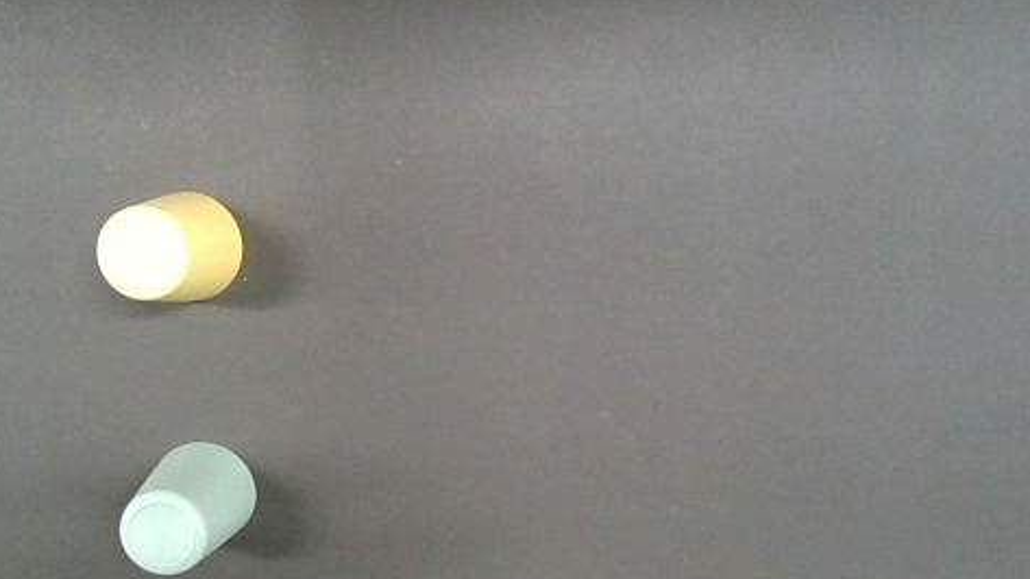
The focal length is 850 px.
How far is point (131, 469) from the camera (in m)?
0.614
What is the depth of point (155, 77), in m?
0.572
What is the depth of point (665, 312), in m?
0.586
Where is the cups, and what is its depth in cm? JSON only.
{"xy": [190, 508], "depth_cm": 52.6}
